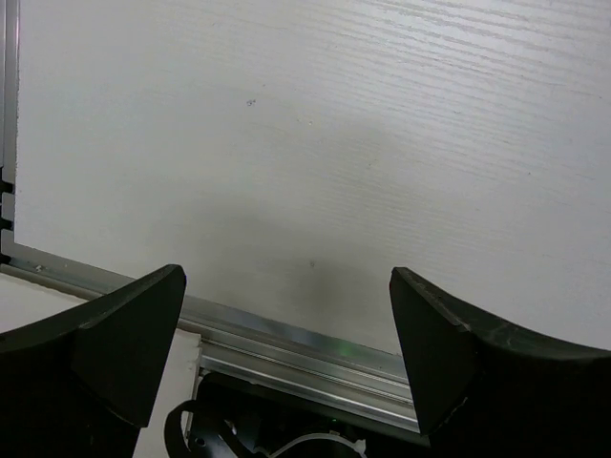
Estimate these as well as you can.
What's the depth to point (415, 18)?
19.4 cm
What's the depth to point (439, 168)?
21.0 cm
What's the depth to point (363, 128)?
21.1 cm
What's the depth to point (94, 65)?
22.7 cm
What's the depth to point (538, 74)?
19.1 cm
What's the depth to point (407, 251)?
22.5 cm
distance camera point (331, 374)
25.5 cm
